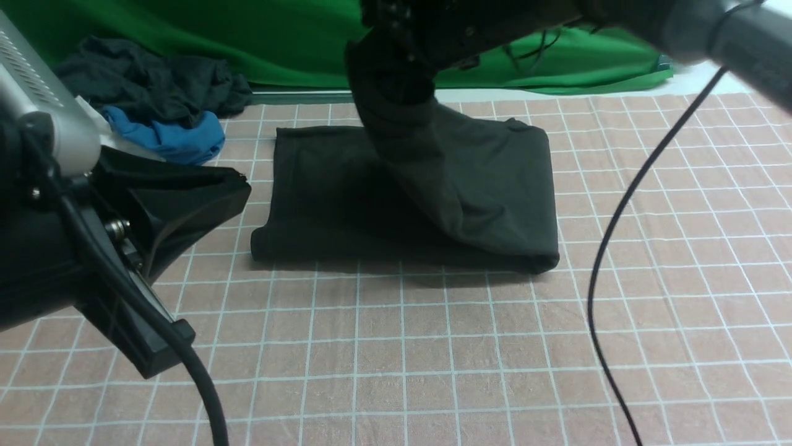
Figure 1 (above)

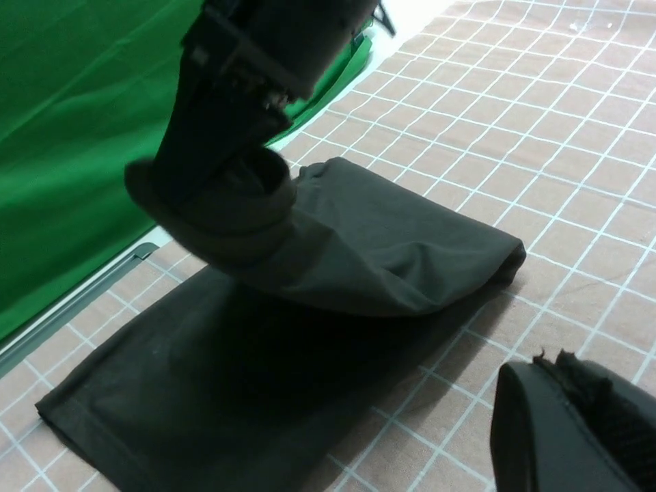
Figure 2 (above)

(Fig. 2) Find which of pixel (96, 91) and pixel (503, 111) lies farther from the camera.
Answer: Pixel (503, 111)
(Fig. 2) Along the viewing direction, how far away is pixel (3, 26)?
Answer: 19.7 in
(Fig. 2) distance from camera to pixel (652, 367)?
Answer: 17.2 in
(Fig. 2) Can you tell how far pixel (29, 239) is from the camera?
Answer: 22.4 in
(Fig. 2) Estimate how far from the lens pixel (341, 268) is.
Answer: 16.1 in
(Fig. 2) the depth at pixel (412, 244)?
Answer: 20.5 in
